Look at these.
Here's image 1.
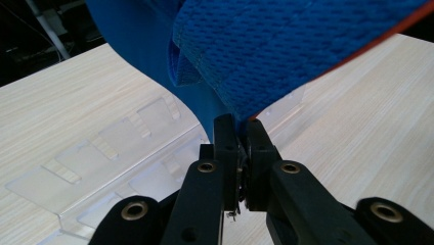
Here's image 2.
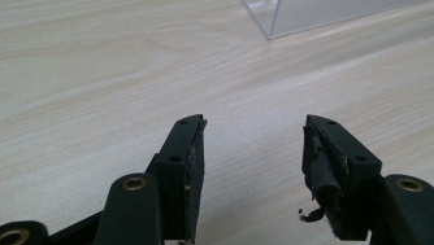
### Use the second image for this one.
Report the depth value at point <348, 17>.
I'd estimate 19.7 cm.

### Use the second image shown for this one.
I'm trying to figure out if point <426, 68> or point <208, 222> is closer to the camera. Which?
That would be point <208, 222>.

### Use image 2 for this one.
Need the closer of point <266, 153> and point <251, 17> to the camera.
It's point <266, 153>.

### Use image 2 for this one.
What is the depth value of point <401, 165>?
14.4 cm or so.

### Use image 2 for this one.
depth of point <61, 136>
Depth: 14.8 cm.

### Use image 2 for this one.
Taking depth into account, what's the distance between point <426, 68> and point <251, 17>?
roughly 12.3 cm

